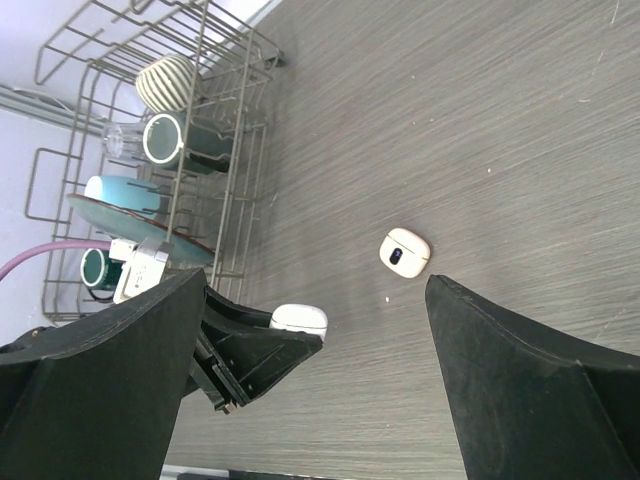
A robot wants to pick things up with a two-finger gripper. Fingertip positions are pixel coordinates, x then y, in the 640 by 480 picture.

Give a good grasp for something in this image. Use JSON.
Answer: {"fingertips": [[383, 274], [442, 242]]}

